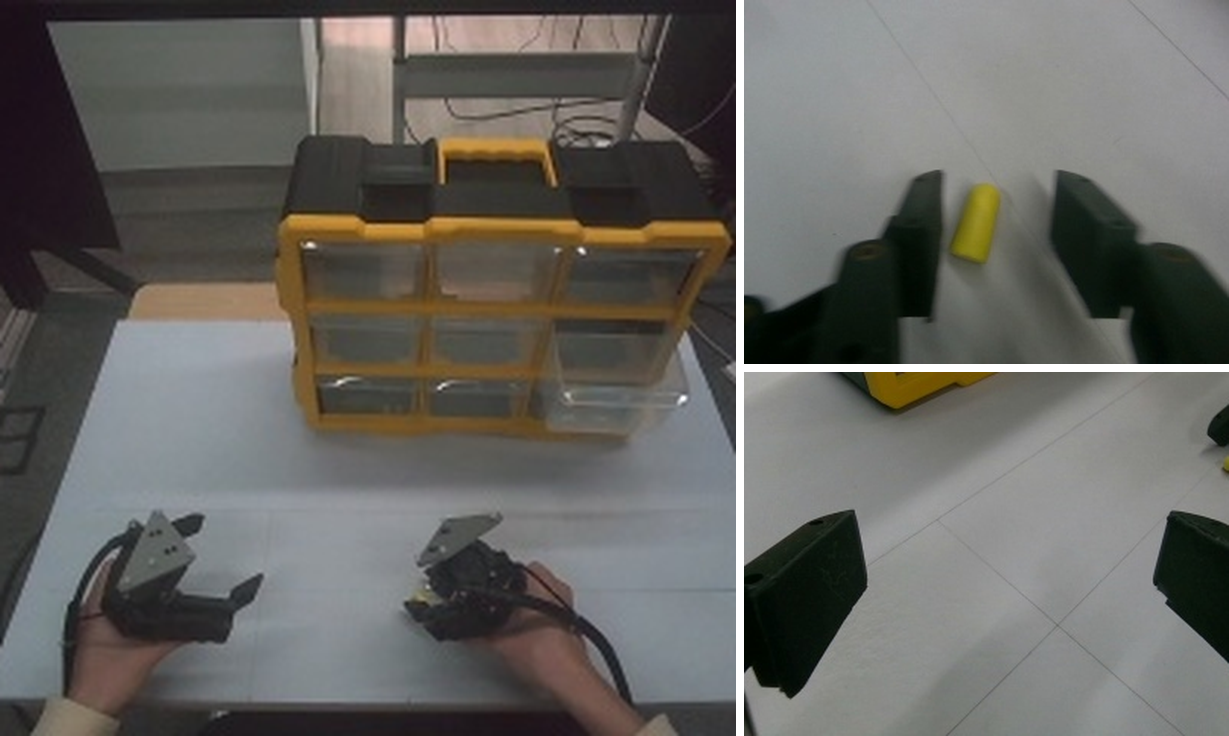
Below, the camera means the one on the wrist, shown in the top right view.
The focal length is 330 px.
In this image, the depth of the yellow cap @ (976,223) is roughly 4 in.
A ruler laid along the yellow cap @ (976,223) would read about 1 in.
